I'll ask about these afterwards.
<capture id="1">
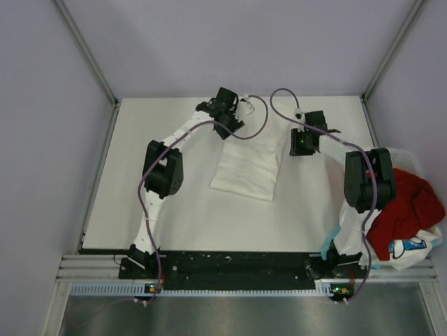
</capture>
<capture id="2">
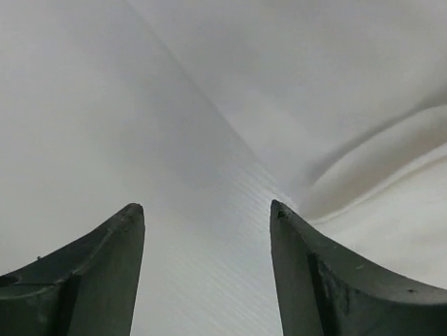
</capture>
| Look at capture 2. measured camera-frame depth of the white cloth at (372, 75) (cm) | 17.0 |
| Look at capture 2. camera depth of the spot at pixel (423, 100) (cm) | 16.7 |
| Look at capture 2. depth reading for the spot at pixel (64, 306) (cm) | 6.7 |
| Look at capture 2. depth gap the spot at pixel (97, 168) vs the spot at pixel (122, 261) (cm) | 12.3 |
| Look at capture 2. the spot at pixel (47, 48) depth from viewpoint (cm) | 21.3 |
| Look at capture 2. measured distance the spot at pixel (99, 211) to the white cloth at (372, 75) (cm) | 18.0 |
